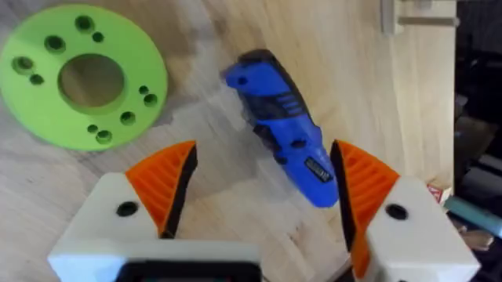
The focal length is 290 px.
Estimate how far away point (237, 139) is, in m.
0.271
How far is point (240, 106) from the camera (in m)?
0.260
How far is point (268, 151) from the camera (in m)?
0.298
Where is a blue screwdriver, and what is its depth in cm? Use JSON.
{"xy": [286, 134], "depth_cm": 25.3}
